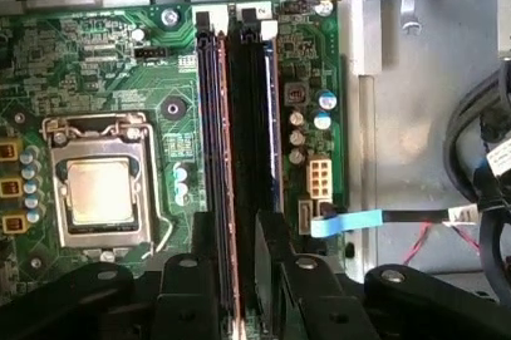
> 10 cm: is the processor socket @ (102, 152) wider than that? (Y/N)
N
> The processor socket @ (102, 152) is how far from the camera?
23.8 cm
